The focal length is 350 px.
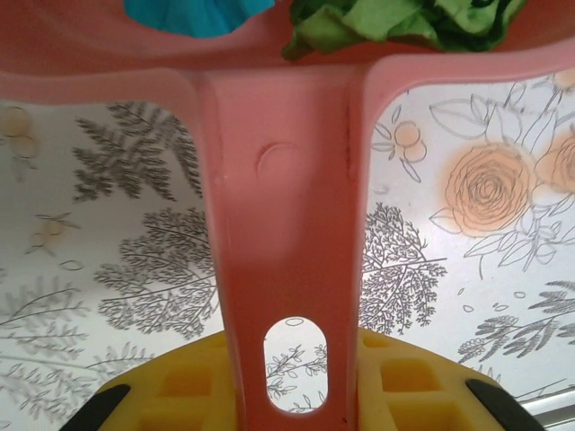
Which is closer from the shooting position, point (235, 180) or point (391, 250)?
point (235, 180)

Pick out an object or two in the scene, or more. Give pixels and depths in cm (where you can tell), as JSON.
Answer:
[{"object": "green scrap", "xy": [395, 20]}, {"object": "table", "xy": [108, 224], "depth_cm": 14.5}, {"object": "pink dustpan", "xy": [286, 197], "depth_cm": 5.8}, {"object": "blue scrap", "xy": [193, 9]}]

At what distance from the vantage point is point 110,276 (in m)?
0.150

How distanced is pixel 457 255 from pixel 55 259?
0.175 meters

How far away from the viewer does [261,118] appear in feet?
0.177

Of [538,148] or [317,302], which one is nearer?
[317,302]

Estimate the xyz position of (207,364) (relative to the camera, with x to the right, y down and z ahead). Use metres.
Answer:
(-0.017, 0.031, 0.072)

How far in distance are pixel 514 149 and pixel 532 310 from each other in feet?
0.253

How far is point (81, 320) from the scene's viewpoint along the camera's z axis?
154mm

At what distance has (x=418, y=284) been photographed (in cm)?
15.8

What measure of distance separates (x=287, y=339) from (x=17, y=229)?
0.408 feet

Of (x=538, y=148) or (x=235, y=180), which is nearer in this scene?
(x=235, y=180)

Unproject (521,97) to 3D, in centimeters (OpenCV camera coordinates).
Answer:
(9.4, -4.8, 14.1)

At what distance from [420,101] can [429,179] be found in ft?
0.104

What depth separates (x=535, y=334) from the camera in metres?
0.166

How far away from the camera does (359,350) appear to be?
75mm

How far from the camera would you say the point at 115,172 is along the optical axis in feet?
0.462

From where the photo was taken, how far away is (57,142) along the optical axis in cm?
13.7
